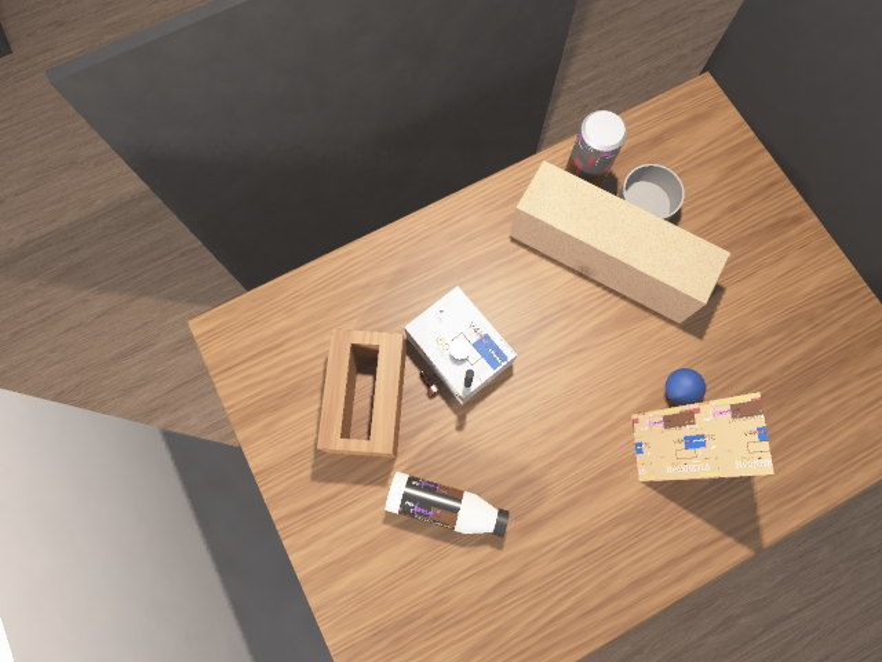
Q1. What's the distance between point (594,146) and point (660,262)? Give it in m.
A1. ~0.154 metres

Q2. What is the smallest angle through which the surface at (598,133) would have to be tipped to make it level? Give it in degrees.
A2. ~0°

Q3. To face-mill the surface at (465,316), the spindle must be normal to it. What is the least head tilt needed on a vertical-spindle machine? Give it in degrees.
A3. ~0°

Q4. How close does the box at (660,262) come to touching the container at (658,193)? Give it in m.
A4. ~0.014 metres

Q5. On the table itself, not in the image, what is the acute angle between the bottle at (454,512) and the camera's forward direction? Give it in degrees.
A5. ~74°

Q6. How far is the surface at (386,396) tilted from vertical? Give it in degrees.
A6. ~90°

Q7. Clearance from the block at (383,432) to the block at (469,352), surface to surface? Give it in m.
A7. ~0.008 metres

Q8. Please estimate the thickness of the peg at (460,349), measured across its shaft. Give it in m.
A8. ~0.024 metres

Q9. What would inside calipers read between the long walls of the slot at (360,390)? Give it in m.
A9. ~0.033 metres

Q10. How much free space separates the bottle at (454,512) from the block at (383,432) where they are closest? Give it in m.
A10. ~0.017 metres

